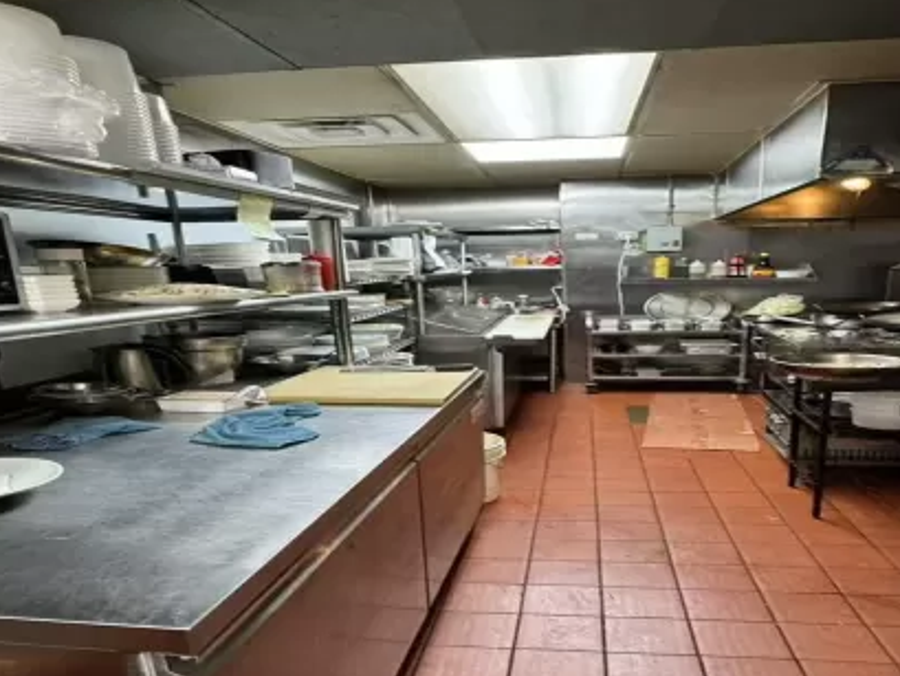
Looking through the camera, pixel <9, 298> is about 102.9cm away.
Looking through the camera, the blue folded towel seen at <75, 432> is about 112.4cm away.
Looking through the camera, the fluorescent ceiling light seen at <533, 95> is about 190.4cm away.
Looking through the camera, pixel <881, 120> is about 184.8cm away.
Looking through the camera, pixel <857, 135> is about 186.2cm away.
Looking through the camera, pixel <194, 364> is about 149.5cm away.
